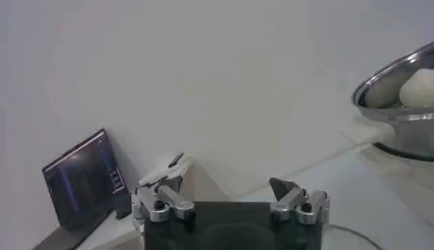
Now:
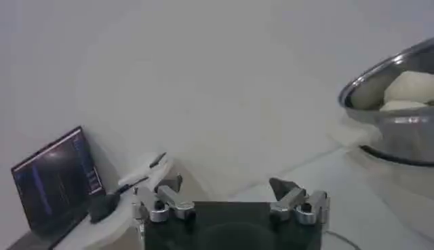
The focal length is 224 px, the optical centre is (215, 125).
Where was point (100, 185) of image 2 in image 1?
[123, 184]
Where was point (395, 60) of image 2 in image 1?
[409, 59]
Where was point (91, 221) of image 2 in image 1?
[117, 217]
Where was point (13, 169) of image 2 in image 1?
[44, 169]
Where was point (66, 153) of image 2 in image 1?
[91, 154]
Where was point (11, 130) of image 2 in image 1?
[42, 133]
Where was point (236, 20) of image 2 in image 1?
[250, 24]
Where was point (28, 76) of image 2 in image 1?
[57, 83]
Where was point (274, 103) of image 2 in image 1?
[289, 104]
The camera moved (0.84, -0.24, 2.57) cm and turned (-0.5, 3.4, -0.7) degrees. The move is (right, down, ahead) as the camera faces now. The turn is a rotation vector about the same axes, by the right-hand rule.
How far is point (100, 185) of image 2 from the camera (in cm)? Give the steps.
In image 1: (123, 184)
Lens distortion: small
Corrected for the turn = (123, 184) rotated by (0.5, -3.4, 0.7) degrees = (107, 182)
Parallax in x = 107 - 100 = 7 px, too small to triangulate
Depth ≈ 73.9 cm
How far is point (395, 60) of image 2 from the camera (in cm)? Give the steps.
In image 1: (409, 59)
Lens distortion: small
Corrected for the turn = (409, 59) rotated by (0.5, -3.4, 0.7) degrees = (388, 62)
Parallax in x = 388 - 395 = -7 px, too small to triangulate
Depth ≈ 40.7 cm
